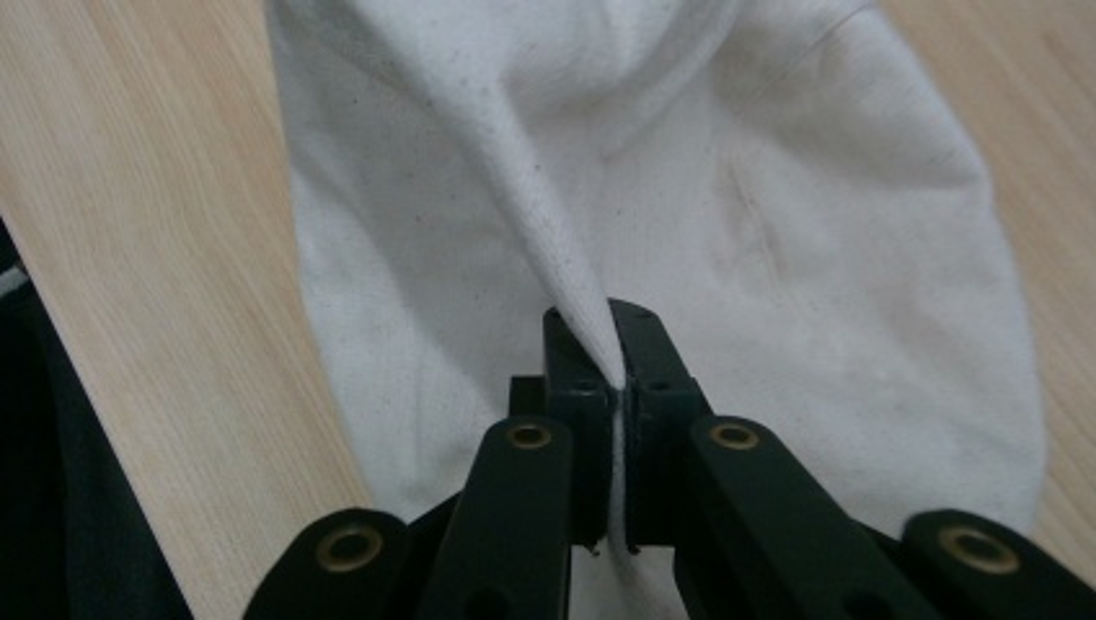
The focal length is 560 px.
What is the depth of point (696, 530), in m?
0.067
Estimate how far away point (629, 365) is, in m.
0.088
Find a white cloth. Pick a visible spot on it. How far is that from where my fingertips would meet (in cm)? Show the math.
Where the fingertips would meet: pixel (591, 342), depth ≈ 11.2 cm
White cloth: pixel (699, 158), depth ≈ 18.9 cm
Ahead = object depth − fingertip depth = 18.9 − 11.2 = 7.7 cm
Right of the fingertips ≈ 4.2 cm
Down from the fingertips ≈ -5.7 cm
Total distance = √(ahead² + right² + down²) = √(7.7² + 4.2² + (-5.7)²) = 10.5 cm
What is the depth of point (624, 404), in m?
0.084
